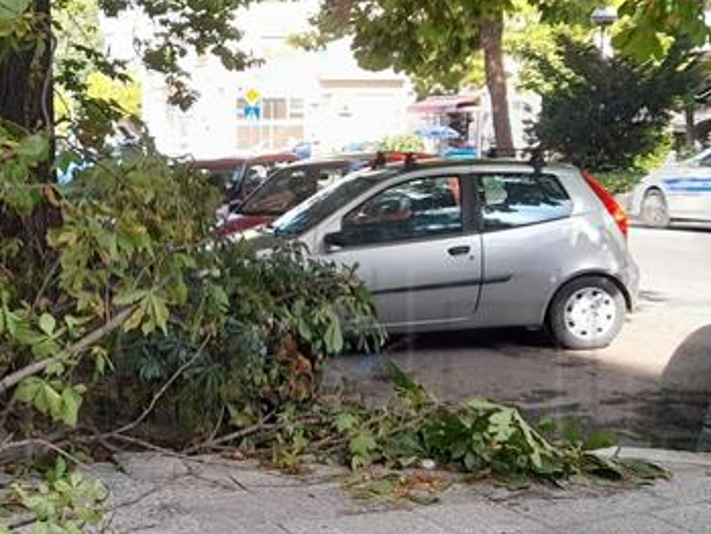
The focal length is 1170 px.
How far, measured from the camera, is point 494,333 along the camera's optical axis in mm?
10723

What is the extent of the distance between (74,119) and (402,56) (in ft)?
22.2

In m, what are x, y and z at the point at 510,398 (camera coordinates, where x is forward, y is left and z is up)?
(8.35, -1.07, -0.92)

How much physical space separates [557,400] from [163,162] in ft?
13.2

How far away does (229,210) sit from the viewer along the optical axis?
1292 cm

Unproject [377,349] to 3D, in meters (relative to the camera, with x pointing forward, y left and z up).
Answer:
(7.23, -0.13, -0.51)

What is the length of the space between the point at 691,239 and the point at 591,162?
695cm

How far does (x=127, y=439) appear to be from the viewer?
584cm

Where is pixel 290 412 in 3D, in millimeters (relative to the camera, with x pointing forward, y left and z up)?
(6264, 352, -784)

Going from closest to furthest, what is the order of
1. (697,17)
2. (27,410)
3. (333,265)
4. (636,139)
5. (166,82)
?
(27,410), (333,265), (697,17), (166,82), (636,139)

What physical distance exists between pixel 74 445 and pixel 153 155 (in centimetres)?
165

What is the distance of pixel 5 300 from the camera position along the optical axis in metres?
4.26

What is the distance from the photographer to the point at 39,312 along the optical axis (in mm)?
5164

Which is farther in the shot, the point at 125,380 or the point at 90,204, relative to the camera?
the point at 125,380

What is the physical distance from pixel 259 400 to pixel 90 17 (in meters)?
23.9

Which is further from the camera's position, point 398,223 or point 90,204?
point 398,223

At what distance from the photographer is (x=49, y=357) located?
4237 mm

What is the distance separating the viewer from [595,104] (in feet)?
88.4

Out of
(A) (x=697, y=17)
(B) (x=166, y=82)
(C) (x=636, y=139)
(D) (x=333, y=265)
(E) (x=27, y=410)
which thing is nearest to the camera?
(E) (x=27, y=410)

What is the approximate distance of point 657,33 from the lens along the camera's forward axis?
9.37 m

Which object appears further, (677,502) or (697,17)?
(697,17)

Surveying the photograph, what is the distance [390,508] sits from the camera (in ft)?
17.7

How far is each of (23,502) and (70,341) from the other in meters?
1.22
